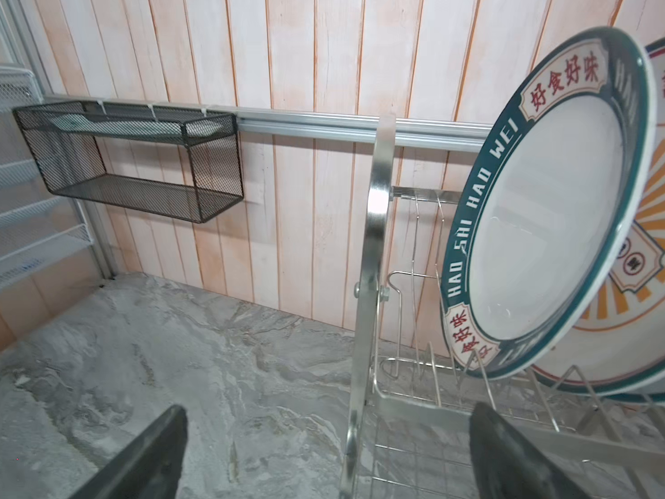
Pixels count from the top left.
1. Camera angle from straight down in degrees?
60
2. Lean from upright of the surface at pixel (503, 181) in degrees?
7
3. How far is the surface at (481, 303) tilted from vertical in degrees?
37
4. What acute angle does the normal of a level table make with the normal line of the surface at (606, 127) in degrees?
81
